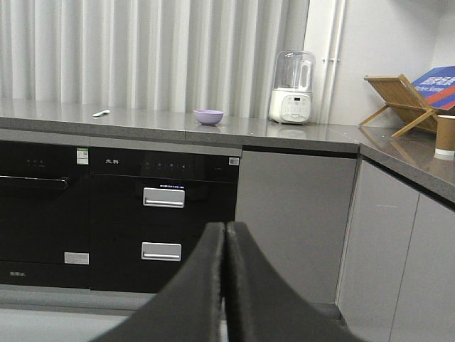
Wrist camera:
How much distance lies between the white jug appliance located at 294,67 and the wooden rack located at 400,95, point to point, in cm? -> About 51.7 cm
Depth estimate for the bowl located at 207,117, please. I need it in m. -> About 1.504 m
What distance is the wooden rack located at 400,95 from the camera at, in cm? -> About 165.7 cm
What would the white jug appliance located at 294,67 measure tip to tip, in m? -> About 0.362 m
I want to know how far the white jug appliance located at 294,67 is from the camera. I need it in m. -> About 1.806 m
